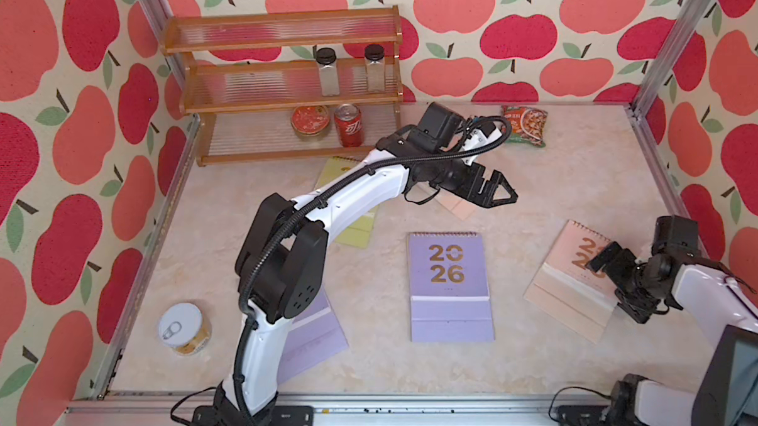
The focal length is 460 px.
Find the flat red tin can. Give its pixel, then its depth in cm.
(310, 122), 112.8 cm
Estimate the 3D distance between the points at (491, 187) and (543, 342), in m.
0.325
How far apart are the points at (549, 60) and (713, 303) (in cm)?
75.2
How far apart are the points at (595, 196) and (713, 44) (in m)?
0.406
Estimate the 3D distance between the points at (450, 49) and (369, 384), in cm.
76.5
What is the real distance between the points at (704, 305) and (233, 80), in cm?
106.0
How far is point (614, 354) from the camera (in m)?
0.837
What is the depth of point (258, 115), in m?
1.187
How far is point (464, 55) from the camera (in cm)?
116.3
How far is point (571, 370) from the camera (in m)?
0.818
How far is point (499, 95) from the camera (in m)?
1.238
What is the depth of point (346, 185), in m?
0.595
